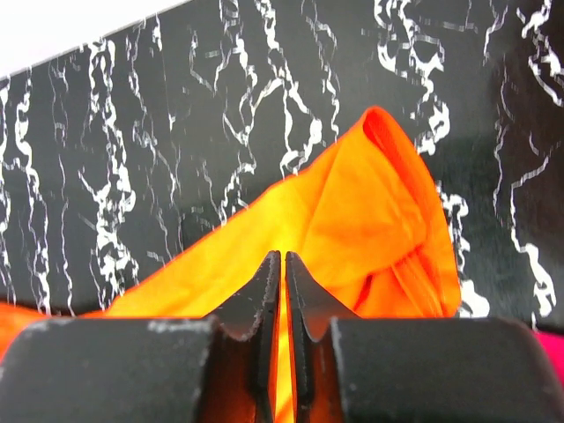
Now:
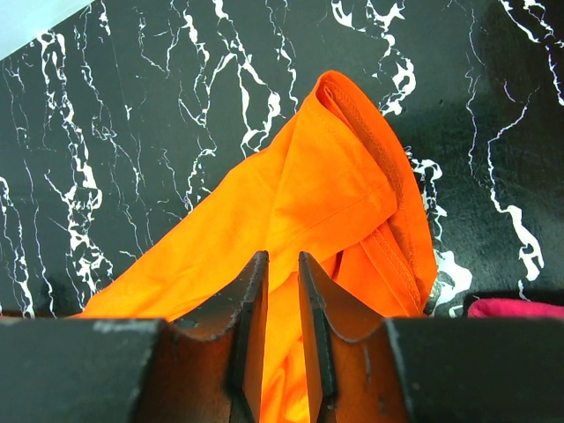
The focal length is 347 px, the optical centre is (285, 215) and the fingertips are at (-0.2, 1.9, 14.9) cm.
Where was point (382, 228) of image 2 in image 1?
[412, 255]
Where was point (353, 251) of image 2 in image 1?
[385, 274]
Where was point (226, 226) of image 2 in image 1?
[260, 240]
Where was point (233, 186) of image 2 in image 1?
[270, 202]
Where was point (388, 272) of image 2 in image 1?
[416, 296]
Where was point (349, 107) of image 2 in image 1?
[389, 142]
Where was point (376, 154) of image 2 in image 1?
[411, 187]
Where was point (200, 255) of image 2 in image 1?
[232, 264]
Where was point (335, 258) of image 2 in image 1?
[366, 278]
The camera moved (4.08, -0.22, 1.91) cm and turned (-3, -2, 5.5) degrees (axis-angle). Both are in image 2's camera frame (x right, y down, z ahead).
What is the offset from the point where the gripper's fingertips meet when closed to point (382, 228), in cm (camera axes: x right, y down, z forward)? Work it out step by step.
Same point in image 1: (412, 255)
Lens distortion: small
Corrected for the turn = (412, 255) rotated by (3, 2, -5.5) degrees = (428, 224)
Disparity in x = 428 - 382 = 46 px
Pixels from centre = 428 - 285 = 143 px
Depth = (focal length · move right - pixels from centre · move ahead) / disparity = (347 · 4.08 - 143 · 1.91) / 46 = (1415.76 - 273.13) / 46 = 1142.63 / 46 = 24.8 cm
Right of the camera = (x - centre x) · depth / focal length = (382 - 285) · 24.8 / 347 = 6.9 cm
Down from the camera = (y - centre y) · depth / focal length = (228 - 215) · 24.8 / 347 = 0.9 cm
Offset = (right, down, depth) - fingertips = (6.9, 0.9, 24.8) - (-0.2, 1.9, 14.9) = (7.1, -1.0, 9.9) cm
Would closing now pinch that exact spot? no
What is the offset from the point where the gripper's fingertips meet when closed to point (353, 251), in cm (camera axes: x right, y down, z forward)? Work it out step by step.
Same point in image 1: (385, 274)
Lens distortion: small
Corrected for the turn = (385, 274) rotated by (3, 2, -5.5) degrees = (402, 246)
Disparity in x = 402 - 353 = 49 px
Pixels from centre = 402 - 285 = 117 px
Depth = (focal length · move right - pixels from centre · move ahead) / disparity = (347 · 4.08 - 117 · 1.91) / 49 = (1415.76 - 223.47) / 49 = 1192.29 / 49 = 24.3 cm
Right of the camera = (x - centre x) · depth / focal length = (353 - 285) · 24.3 / 347 = 4.8 cm
Down from the camera = (y - centre y) · depth / focal length = (251 - 215) · 24.3 / 347 = 2.5 cm
Offset = (right, down, depth) - fingertips = (4.8, 2.5, 24.3) - (-0.2, 1.9, 14.9) = (5.0, 0.6, 9.4) cm
Would closing now pinch that exact spot? no
